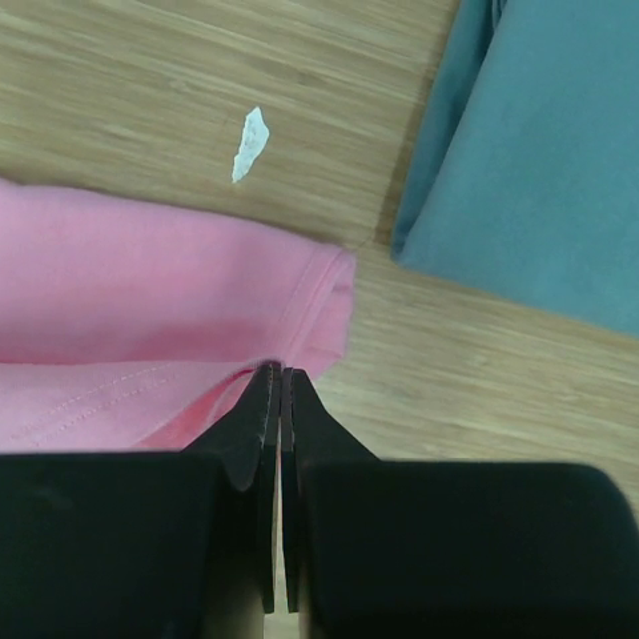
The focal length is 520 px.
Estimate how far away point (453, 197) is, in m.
0.185
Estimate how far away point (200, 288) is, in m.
0.203
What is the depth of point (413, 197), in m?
0.205
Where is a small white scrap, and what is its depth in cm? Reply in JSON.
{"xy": [249, 144], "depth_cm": 20.4}
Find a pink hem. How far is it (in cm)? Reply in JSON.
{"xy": [322, 300], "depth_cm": 20.4}
